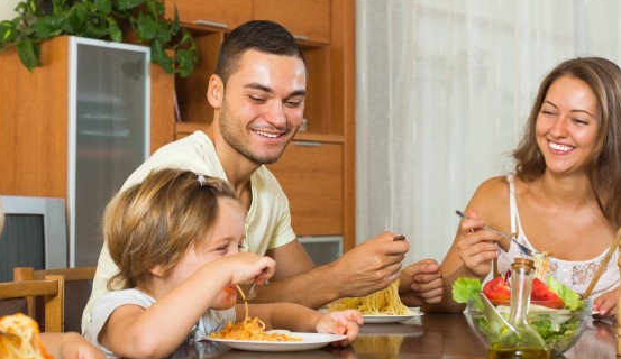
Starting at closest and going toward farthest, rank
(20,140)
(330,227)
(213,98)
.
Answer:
(213,98), (20,140), (330,227)

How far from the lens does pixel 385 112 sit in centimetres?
554

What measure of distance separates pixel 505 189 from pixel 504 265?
26 cm

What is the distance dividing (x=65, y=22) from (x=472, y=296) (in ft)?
9.34

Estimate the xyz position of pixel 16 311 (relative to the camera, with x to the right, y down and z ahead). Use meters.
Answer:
(-0.56, 0.25, 2.01)

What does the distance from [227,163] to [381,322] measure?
636 mm

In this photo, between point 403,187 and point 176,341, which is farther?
point 403,187

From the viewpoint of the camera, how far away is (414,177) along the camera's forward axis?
17.9 feet

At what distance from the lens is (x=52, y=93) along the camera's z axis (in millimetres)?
4160

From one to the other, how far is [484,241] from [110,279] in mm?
914

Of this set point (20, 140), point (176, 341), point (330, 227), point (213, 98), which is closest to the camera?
point (176, 341)

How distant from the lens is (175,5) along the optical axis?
4579 millimetres

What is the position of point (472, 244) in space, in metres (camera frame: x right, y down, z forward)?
(0.37, 0.15, 2.46)

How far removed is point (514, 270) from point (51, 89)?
118 inches

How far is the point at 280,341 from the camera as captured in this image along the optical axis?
1688 millimetres

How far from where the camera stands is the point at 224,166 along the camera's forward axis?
2.62 m

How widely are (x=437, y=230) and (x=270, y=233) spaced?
277cm

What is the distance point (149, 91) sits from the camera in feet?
14.6

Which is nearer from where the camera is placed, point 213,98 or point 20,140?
point 213,98

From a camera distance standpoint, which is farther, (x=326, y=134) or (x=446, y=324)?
(x=326, y=134)

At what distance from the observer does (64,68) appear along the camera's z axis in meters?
4.13

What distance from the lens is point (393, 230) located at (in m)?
5.53

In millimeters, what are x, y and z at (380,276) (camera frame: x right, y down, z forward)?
(146, 205, 2264)
